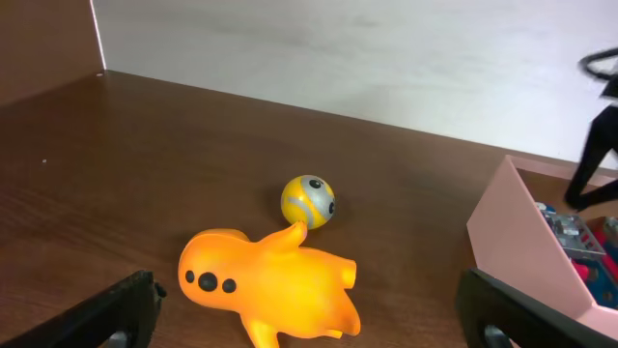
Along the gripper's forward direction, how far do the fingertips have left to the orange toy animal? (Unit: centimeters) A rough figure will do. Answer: 9 centimetres
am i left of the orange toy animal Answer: no
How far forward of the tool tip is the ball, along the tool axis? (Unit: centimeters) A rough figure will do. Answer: 19 centimetres
